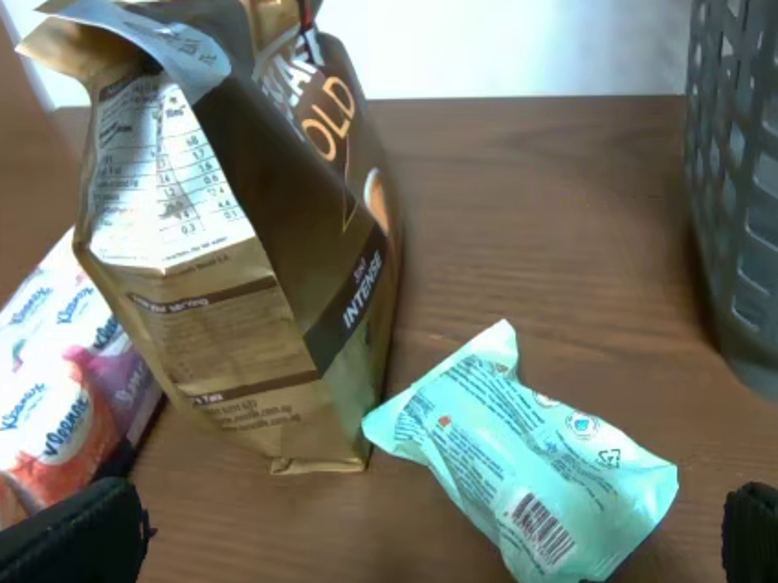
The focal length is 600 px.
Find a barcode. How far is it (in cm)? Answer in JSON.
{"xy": [547, 538], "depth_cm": 20.5}
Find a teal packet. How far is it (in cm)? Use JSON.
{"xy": [564, 492], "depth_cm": 21.3}
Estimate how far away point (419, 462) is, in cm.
26.2
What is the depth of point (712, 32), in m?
0.278
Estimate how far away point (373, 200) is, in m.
0.298
